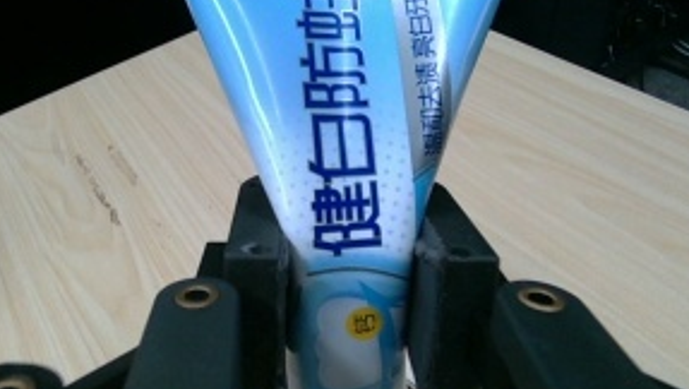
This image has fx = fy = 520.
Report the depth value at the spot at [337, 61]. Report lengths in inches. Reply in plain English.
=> 3.3 in, roughly.
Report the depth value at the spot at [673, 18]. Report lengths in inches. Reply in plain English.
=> 59.1 in, roughly.
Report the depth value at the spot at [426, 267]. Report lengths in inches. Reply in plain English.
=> 3.2 in, roughly.
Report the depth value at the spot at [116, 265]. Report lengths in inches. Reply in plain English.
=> 11.7 in, roughly.
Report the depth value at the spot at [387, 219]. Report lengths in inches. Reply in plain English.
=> 3.3 in, roughly.
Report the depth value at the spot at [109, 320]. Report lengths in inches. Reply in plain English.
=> 10.7 in, roughly.
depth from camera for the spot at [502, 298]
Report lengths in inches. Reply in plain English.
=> 2.9 in, roughly.
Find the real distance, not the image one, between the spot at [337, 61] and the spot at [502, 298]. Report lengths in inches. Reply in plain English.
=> Around 1.7 in.
